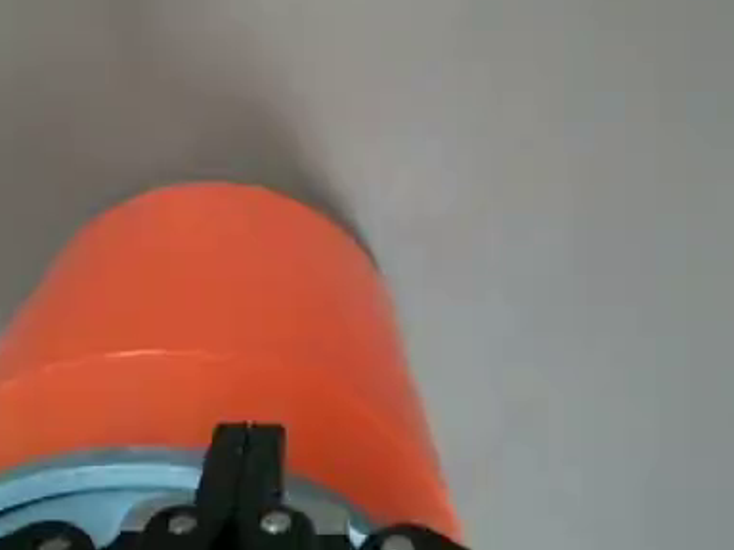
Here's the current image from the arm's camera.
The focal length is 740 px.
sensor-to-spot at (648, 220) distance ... 376 mm
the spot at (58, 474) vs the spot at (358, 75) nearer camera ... the spot at (58, 474)
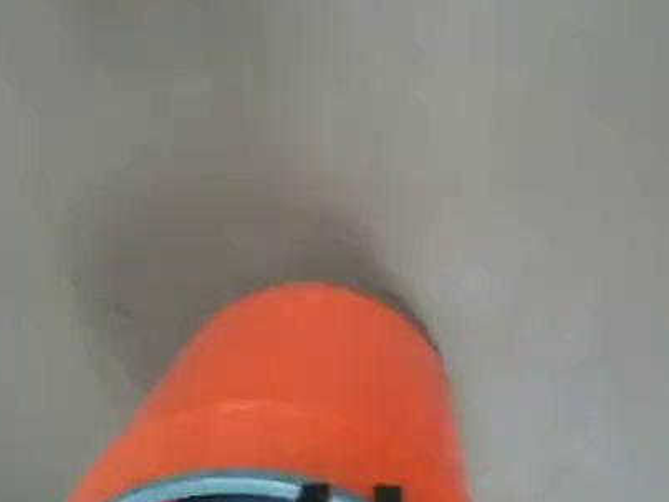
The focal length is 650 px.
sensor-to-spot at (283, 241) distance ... 405 mm
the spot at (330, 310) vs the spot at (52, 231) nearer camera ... the spot at (330, 310)
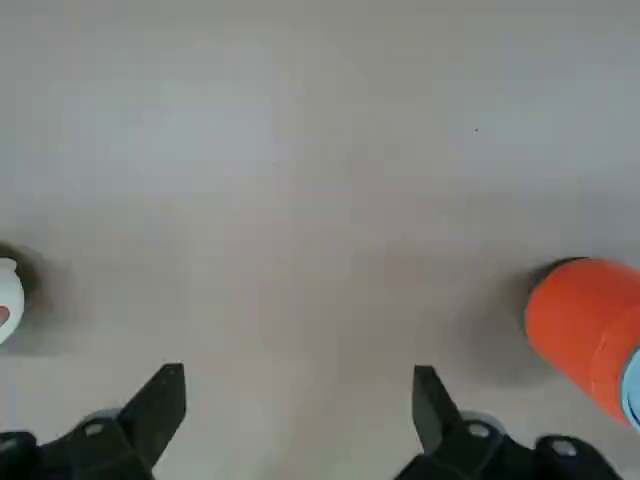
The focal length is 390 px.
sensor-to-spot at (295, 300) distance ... 613 mm
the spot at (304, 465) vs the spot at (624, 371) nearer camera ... the spot at (624, 371)
